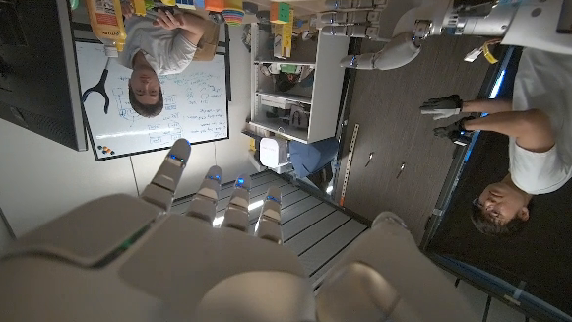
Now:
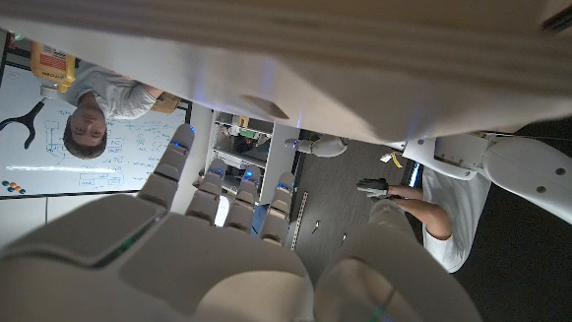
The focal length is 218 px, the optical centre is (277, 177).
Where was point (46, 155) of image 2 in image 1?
[121, 119]
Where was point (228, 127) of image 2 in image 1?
[268, 65]
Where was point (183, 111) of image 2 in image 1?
[222, 57]
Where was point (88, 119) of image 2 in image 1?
[144, 79]
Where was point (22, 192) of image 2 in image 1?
[112, 153]
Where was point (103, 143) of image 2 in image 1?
[161, 100]
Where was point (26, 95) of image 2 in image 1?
[93, 65]
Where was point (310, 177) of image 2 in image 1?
[361, 107]
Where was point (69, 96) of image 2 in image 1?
[124, 60]
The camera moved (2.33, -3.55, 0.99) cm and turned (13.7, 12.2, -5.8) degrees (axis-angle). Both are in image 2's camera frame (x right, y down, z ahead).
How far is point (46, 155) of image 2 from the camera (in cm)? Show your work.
In image 1: (121, 119)
Lens distortion: small
Without the rotation = (121, 119) rotated by (-13.7, -12.2, 5.8) degrees = (53, 146)
Parallax in y = 146 − 155 = -9 px, too small to triangulate
Estimated depth ≈ 148.4 cm
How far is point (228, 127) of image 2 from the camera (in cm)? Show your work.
In image 1: (268, 65)
Lens distortion: small, but non-square pixels can throw off triangulation
Estimated depth ≈ 242.2 cm
